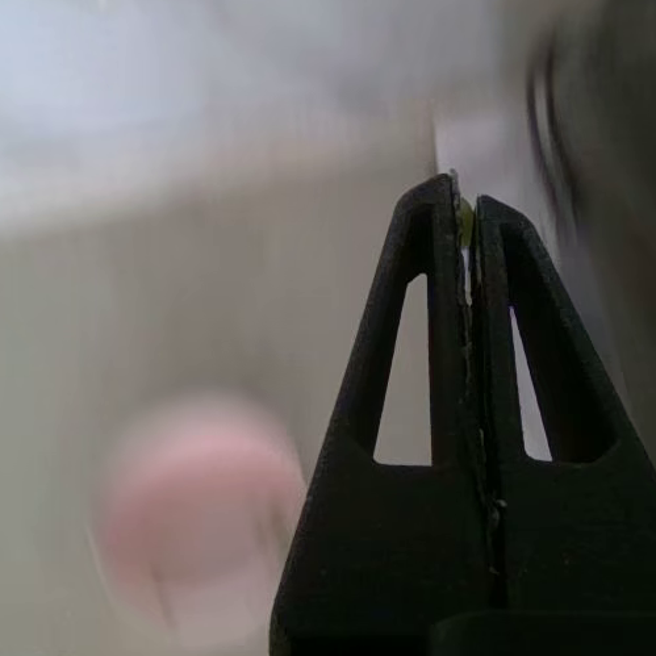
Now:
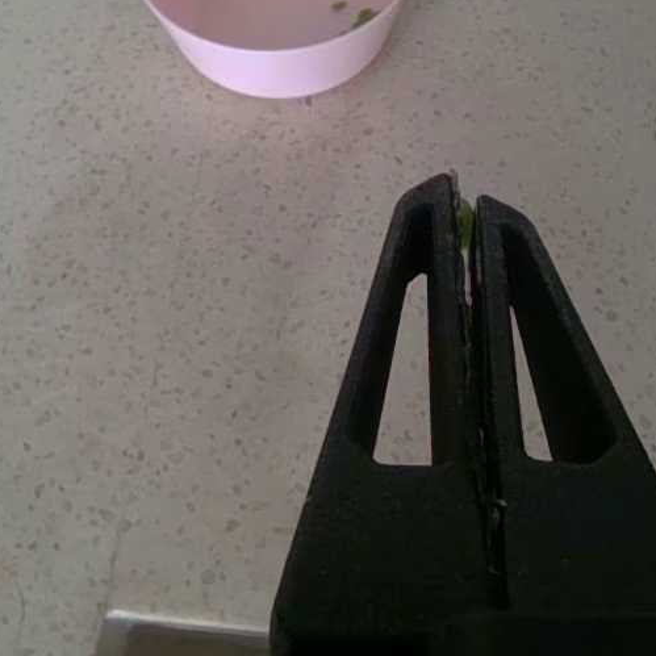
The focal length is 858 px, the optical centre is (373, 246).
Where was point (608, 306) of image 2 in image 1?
out of view
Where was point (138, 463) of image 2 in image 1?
out of view
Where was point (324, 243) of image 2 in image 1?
out of view
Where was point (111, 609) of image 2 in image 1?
out of view
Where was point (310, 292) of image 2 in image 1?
out of view
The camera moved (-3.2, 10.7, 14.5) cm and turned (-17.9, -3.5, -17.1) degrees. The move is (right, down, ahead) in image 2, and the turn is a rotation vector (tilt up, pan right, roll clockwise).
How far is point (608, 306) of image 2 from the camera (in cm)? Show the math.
Match in image 1: out of view, so can't triangulate
Depth ≈ 32.3 cm
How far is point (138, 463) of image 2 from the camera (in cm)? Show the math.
Match in image 1: out of view, so can't triangulate
Depth ≈ 29.4 cm
